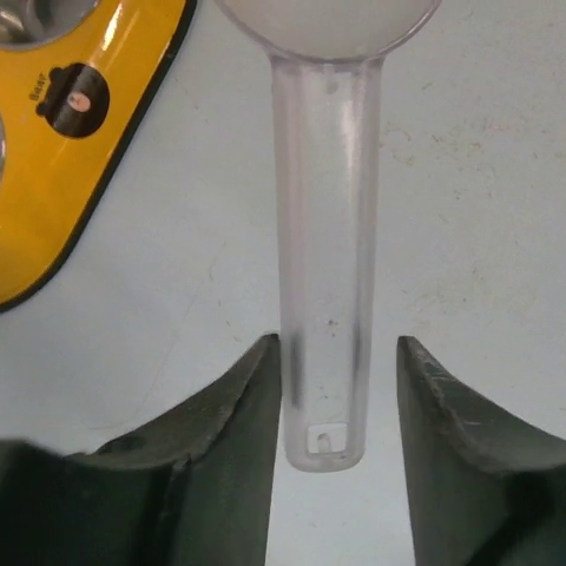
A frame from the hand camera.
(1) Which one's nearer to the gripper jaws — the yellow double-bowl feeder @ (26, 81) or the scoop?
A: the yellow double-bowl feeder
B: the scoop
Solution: B
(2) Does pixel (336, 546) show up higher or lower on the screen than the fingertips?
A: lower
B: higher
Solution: A
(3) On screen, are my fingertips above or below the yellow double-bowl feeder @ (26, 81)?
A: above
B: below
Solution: B
